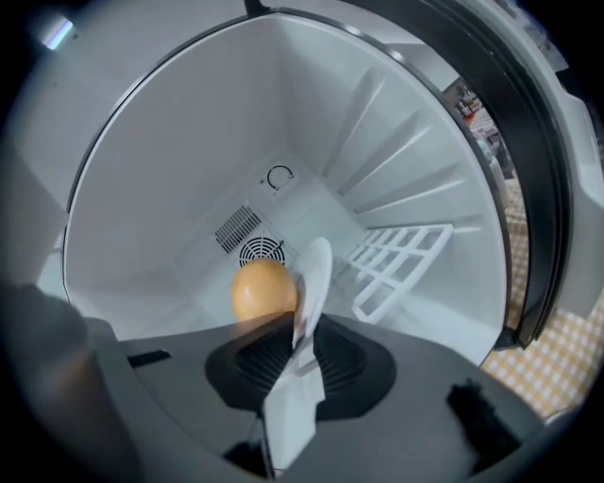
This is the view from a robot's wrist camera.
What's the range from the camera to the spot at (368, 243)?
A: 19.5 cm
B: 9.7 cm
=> A
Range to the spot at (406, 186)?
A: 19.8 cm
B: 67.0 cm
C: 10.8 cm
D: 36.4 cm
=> C
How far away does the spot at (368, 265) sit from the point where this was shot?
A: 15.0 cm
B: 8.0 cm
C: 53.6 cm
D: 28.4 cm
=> A
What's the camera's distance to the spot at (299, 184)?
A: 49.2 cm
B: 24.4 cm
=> B
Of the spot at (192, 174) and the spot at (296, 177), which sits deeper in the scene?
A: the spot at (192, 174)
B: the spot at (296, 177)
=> B
